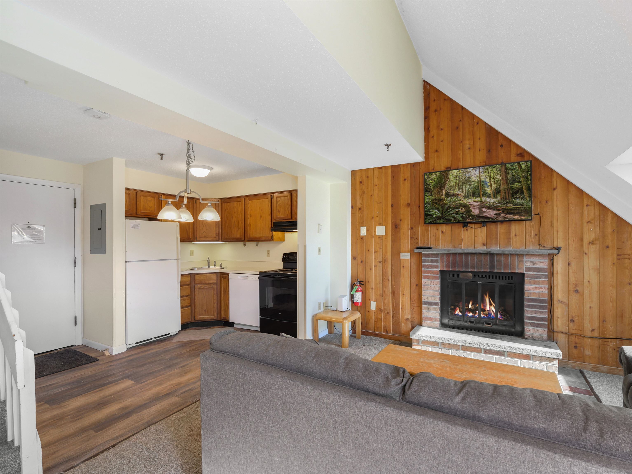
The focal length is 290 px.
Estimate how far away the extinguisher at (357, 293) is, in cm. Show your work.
Edge pixels: (358, 280), (356, 306)
True span: about 37.3 cm
Span in pixels = sqrt((358 - 356)^2 + (306 - 280)^2) = 26 px
Distance = focal length * true span / span in pixels = 290 * 37.3 / 26 = 416.0 cm
